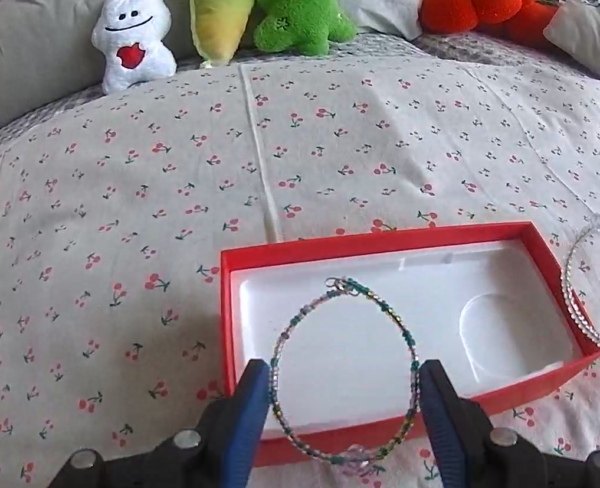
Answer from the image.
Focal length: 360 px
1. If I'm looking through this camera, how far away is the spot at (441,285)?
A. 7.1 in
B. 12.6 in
A. 7.1 in
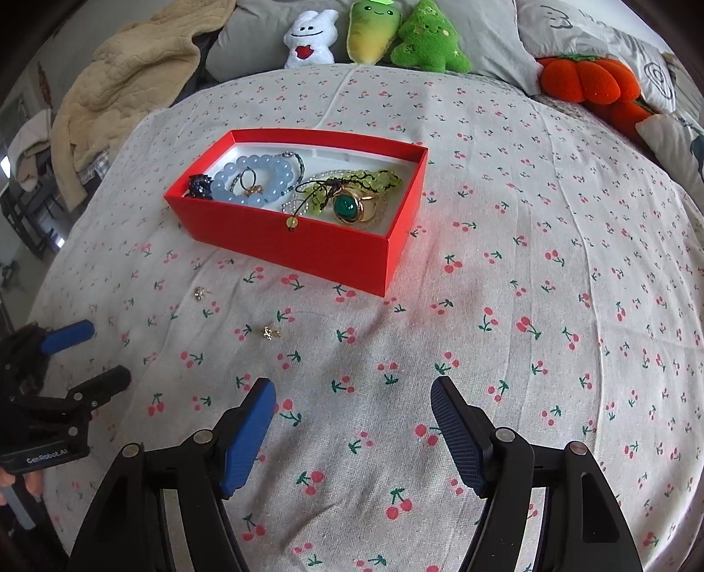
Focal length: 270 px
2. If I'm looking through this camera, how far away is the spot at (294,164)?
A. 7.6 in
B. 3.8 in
A. 7.6 in
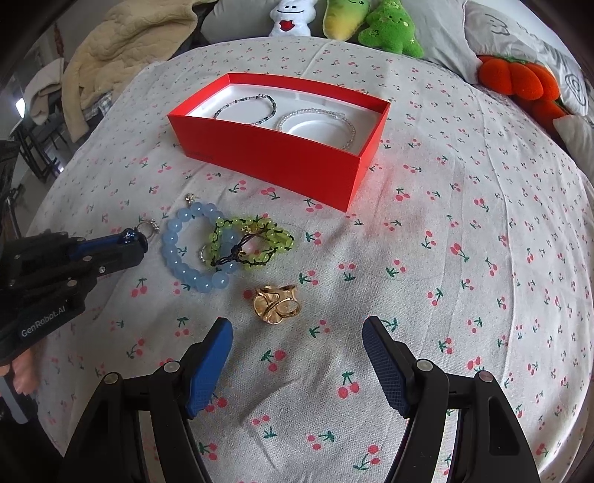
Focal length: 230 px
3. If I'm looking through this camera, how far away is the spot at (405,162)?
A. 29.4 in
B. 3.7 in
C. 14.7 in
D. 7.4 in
D. 7.4 in
